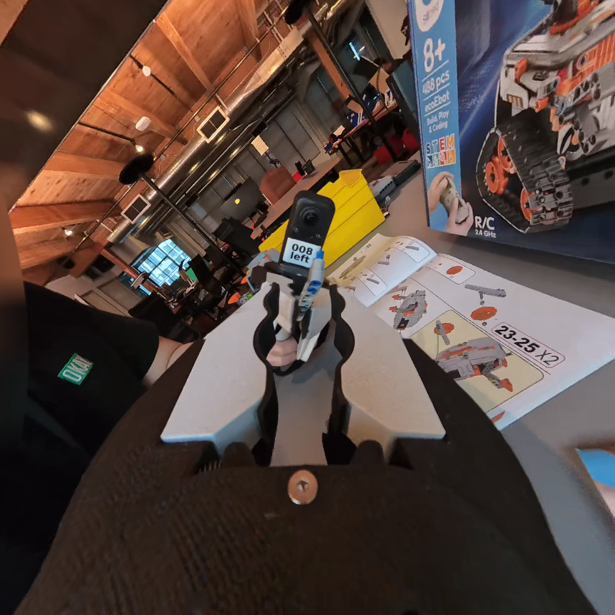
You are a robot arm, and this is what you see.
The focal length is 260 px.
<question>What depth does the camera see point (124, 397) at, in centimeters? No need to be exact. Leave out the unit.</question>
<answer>35</answer>
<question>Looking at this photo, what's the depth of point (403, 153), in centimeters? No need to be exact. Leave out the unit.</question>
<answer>359</answer>
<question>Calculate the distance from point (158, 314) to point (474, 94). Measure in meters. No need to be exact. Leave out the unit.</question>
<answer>2.75</answer>
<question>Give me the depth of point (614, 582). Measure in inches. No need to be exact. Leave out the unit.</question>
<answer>4</answer>
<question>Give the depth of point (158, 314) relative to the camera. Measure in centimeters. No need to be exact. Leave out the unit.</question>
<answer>245</answer>
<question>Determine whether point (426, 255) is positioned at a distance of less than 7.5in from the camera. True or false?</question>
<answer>False</answer>
